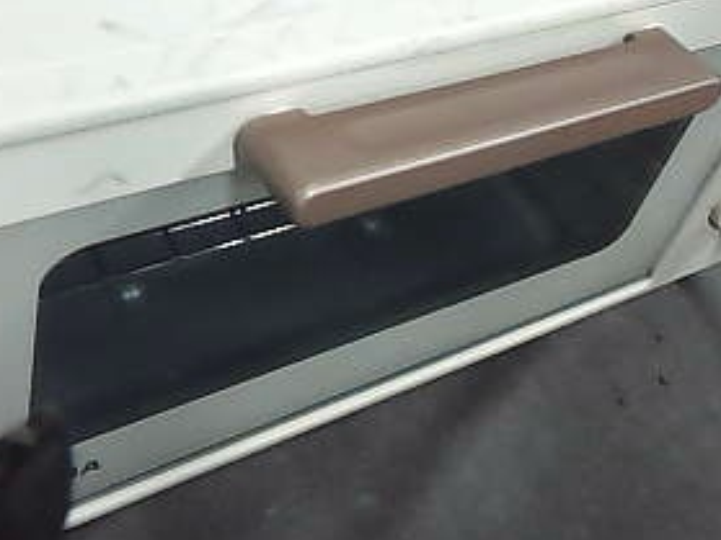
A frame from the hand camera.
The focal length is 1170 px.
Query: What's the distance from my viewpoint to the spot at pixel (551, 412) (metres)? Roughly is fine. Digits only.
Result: 0.47
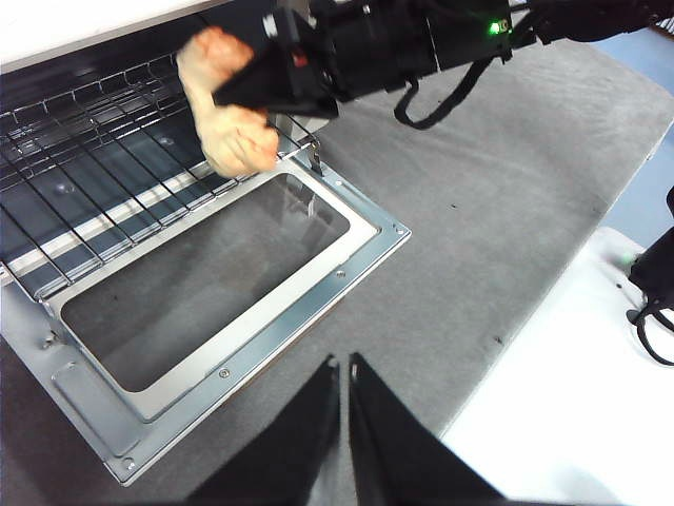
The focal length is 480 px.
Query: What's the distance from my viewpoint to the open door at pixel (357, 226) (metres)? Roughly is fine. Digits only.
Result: 0.43
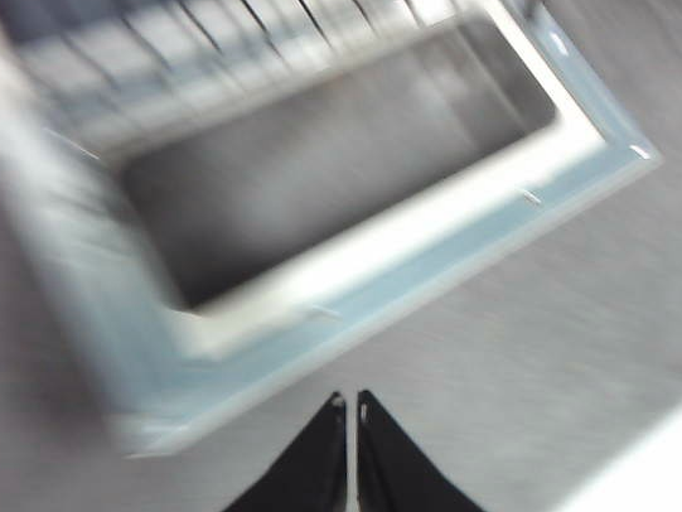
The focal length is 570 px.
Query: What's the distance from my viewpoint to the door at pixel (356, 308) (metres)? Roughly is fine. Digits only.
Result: 0.25
